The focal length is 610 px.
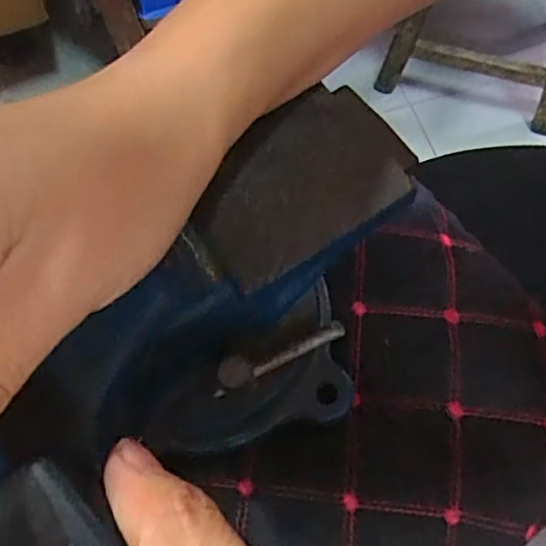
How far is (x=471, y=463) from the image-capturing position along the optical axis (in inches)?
10.13

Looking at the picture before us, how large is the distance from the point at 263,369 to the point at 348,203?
0.261 feet

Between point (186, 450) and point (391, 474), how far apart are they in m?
0.09

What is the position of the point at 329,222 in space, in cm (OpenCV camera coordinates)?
(1.8, -1.6, 19.2)

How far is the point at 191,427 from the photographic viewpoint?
259mm

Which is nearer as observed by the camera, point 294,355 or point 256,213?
point 256,213

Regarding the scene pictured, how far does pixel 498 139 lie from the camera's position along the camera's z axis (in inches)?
33.70

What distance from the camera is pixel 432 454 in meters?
0.26

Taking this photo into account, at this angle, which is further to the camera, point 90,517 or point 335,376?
point 335,376

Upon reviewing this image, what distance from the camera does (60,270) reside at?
12.7cm

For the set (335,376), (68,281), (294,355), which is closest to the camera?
(68,281)

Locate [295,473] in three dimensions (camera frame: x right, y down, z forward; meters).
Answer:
(0.009, 0.082, 0.259)

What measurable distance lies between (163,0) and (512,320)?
662 millimetres

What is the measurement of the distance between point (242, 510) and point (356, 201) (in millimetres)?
136

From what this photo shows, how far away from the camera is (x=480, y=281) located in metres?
0.29

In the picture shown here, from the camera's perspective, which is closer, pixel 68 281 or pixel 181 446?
pixel 68 281

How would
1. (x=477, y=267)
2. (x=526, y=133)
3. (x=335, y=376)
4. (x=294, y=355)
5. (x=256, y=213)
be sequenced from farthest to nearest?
(x=526, y=133) → (x=477, y=267) → (x=335, y=376) → (x=294, y=355) → (x=256, y=213)

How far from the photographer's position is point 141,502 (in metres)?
0.13

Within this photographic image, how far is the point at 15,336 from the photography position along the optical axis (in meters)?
0.12

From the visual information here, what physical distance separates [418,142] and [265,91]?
71.2 centimetres

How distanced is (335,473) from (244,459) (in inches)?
1.50

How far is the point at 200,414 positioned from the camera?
10.25 inches

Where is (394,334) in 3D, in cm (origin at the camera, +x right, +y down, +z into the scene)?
(5.5, 2.7, 27.9)
